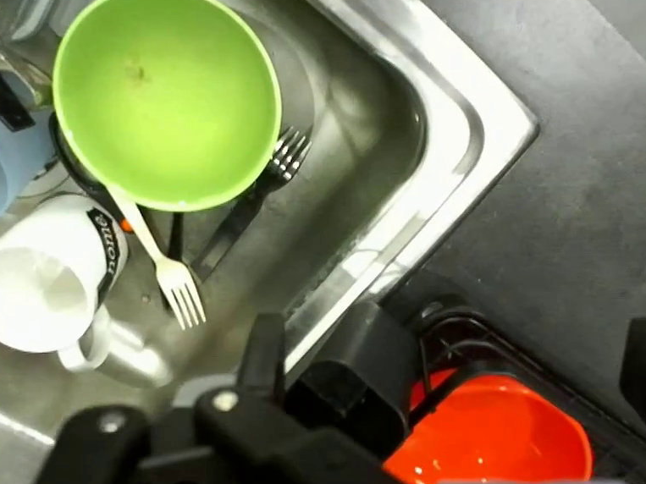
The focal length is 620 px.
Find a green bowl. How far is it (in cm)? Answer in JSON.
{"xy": [166, 98], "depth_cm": 44.5}
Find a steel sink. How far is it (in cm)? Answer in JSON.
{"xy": [489, 116], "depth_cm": 36.0}
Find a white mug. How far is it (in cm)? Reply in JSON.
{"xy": [40, 280], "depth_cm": 44.3}
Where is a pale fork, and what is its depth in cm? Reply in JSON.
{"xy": [173, 277], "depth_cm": 53.9}
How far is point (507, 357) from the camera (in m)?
0.36
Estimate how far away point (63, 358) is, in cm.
47.5
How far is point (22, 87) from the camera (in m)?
0.38
